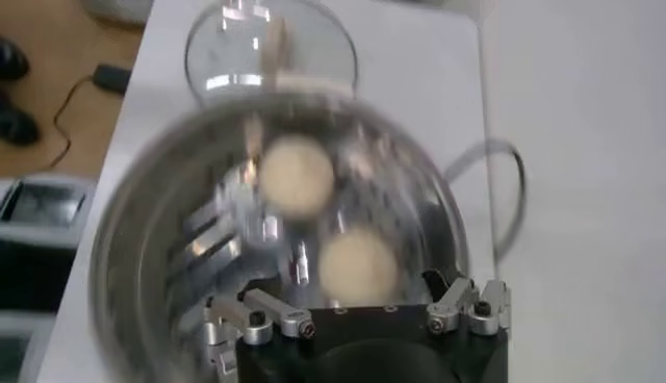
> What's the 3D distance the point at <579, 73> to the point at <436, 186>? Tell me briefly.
I'd say 26.9 centimeters.
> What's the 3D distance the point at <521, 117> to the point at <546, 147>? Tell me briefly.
I'd say 8.0 centimeters.
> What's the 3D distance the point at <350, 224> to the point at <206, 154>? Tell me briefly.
I'd say 15.9 centimeters.
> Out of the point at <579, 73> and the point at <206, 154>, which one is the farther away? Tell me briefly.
The point at <579, 73> is the farther one.
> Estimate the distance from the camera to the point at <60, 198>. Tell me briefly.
98.1 centimeters from the camera.
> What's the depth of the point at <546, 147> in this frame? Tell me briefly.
Close to 45.5 centimeters.
